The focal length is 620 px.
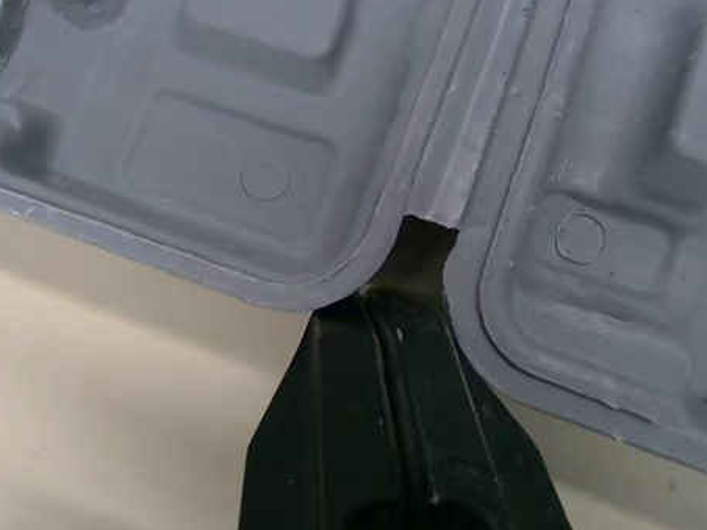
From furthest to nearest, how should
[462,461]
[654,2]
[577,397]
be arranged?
[654,2] → [577,397] → [462,461]

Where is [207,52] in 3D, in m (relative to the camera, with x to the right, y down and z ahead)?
(-0.025, -0.036, 0.101)

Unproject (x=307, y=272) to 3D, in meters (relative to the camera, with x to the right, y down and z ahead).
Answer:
(-0.007, 0.001, 0.087)

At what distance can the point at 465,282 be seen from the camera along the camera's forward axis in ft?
0.26

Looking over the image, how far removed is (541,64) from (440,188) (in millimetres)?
24

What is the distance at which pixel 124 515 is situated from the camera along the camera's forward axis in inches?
4.14

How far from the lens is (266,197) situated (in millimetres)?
95

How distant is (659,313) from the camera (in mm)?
93

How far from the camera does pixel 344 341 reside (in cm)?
7.4

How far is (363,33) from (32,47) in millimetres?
56

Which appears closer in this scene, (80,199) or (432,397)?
(432,397)

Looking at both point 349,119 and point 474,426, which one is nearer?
point 474,426

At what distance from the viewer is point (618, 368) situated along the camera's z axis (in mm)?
88

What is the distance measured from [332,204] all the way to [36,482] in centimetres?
7.3

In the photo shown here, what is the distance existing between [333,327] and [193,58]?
5.4 cm

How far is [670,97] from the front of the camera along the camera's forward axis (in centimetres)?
9.8

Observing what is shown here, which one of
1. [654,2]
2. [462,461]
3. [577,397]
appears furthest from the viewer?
[654,2]

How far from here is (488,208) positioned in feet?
0.27

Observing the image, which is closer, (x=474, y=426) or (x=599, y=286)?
(x=474, y=426)

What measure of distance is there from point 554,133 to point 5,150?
0.08 m

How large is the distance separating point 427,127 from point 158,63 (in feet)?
0.16

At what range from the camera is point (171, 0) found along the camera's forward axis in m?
0.10

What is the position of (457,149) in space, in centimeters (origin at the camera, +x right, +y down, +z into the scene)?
(1.4, -1.6, 8.4)
